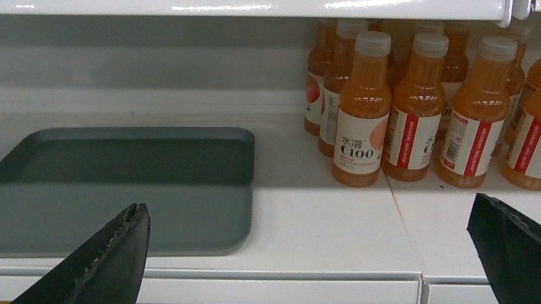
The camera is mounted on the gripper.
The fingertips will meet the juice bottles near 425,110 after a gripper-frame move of 17.1 cm right, 16.1 cm down and 35.4 cm forward.
